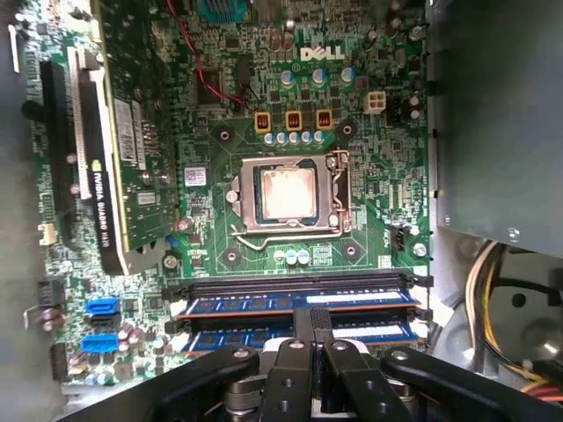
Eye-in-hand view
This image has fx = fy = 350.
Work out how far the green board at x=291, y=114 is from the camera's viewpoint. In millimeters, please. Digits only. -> 207
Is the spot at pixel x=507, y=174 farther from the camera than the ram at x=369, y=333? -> No
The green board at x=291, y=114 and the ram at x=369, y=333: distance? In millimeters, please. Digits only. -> 136
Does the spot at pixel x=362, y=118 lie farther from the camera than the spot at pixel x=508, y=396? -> Yes
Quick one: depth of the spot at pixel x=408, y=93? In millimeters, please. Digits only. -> 212
